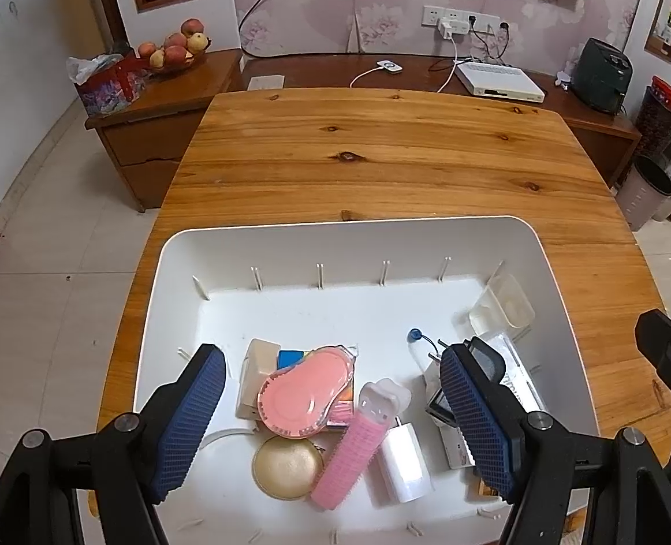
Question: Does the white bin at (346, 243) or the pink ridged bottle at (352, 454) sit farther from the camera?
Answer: white bin

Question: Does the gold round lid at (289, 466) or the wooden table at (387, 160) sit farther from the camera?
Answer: wooden table

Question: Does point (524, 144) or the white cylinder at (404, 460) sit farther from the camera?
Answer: point (524, 144)

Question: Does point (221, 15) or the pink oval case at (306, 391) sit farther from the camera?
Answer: point (221, 15)

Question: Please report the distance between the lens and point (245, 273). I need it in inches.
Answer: 12.5

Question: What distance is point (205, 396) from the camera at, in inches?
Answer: 3.8

